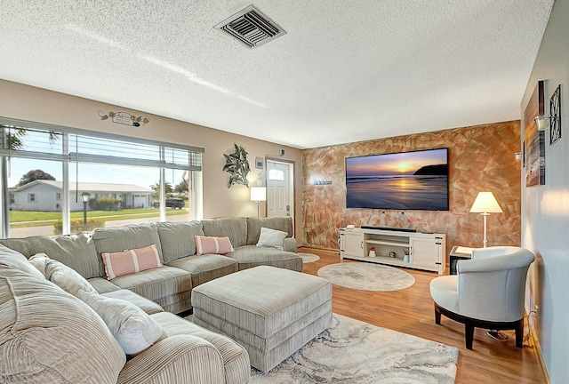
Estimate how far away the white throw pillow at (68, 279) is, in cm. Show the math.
Edges: (45, 261), (98, 293)
Physical size ≈ 34.7 cm
Size in pixels = √((98 - 45)² + (293 - 261)²) = 62 px
Focal length ≈ 280 px
Distance = focal length × physical size / size in pixels = 280 × 34.7 / 62 = 156.7 cm
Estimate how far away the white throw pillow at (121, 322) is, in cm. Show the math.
Edges: (80, 290), (134, 354)
Physical size ≈ 37.0 cm
Size in pixels = √((134 - 80)² + (354 - 290)²) = 84 px
Distance = focal length × physical size / size in pixels = 280 × 37.0 / 84 = 123.3 cm
